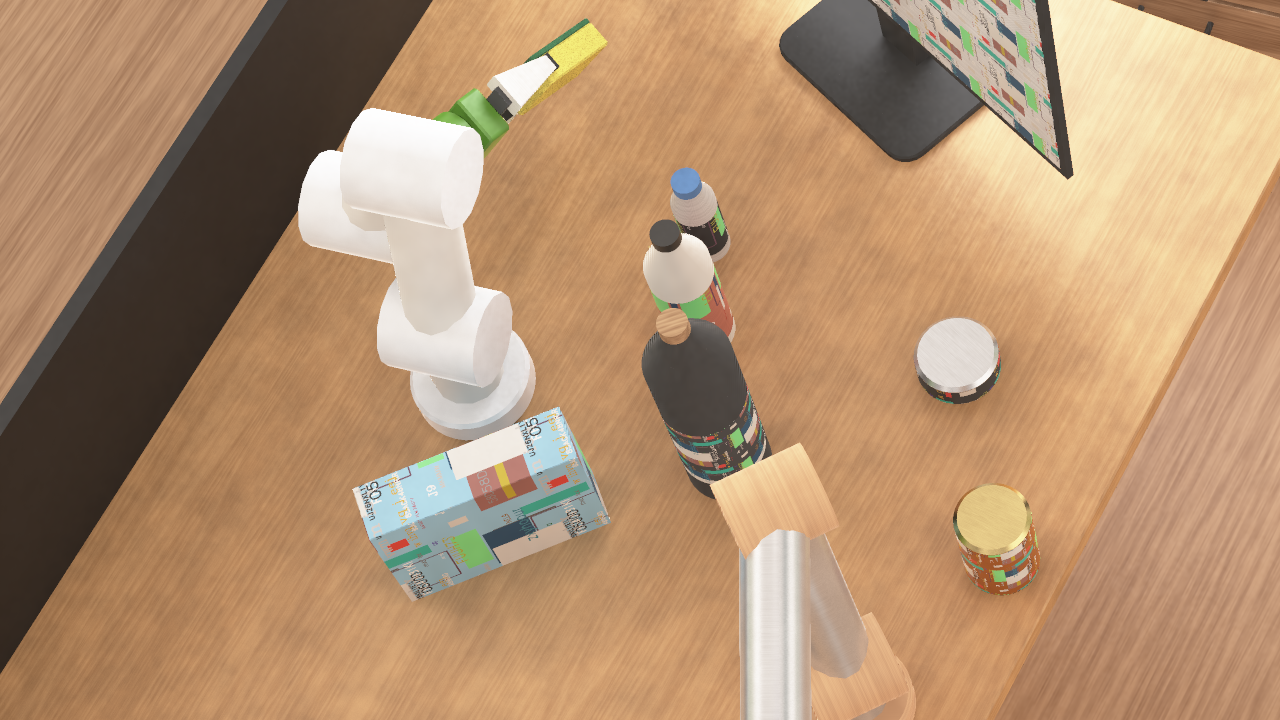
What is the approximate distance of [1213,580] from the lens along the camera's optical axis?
379.7cm

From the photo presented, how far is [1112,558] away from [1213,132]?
0.815 meters

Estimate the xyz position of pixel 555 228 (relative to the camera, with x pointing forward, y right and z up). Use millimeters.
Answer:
(3281, -90, 139)

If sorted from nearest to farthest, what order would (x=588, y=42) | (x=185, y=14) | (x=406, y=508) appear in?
(x=406, y=508), (x=588, y=42), (x=185, y=14)

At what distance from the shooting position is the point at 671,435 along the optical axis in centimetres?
300.6

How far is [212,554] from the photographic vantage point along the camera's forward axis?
3.189 metres

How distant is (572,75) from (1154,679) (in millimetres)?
1111

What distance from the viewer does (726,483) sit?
273.5 centimetres

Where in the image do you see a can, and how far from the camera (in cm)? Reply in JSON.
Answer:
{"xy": [957, 360], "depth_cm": 308.1}

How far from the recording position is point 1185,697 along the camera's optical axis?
3.739m

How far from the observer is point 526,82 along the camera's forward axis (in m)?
3.115

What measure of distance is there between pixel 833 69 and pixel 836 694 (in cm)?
75.3

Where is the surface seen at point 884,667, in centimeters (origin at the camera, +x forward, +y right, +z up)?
(285.6, 22.6, -28.4)

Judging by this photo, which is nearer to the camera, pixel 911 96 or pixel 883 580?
pixel 883 580

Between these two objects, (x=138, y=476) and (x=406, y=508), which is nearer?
(x=406, y=508)

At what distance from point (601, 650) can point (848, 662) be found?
0.312m

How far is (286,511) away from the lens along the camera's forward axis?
10.480 ft

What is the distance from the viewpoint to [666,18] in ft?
11.057
